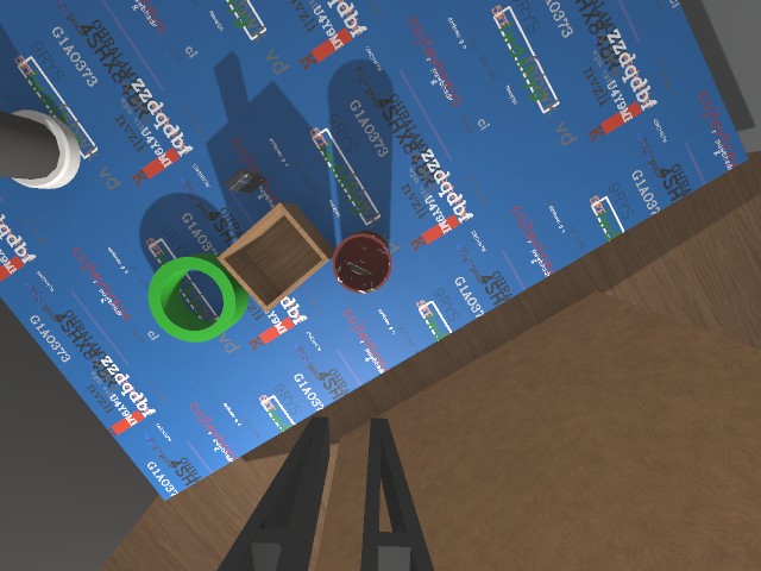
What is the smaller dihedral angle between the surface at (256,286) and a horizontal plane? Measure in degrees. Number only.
89
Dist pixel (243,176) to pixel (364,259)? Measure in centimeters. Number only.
17.3
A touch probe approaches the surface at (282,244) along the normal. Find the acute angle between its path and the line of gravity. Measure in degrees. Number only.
0
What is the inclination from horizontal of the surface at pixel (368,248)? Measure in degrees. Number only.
0
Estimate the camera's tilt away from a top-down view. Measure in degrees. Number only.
10
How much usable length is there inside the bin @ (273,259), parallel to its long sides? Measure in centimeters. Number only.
8.4
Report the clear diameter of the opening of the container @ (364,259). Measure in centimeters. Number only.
5.6
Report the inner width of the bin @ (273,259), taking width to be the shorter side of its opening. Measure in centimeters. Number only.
7.0
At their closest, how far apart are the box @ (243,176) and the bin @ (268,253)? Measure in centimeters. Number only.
4.5
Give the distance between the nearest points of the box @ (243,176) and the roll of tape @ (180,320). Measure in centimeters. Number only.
9.0
